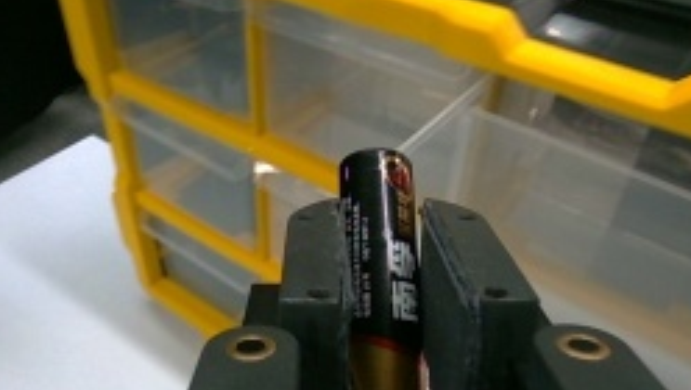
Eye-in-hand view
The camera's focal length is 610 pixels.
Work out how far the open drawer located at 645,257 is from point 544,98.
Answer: 66 mm.
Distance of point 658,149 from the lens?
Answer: 213 mm.
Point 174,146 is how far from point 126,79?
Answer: 56 mm.
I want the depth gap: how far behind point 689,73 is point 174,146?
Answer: 166 mm.
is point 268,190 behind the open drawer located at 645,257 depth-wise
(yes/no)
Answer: Yes.
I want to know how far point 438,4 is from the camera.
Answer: 225 mm.
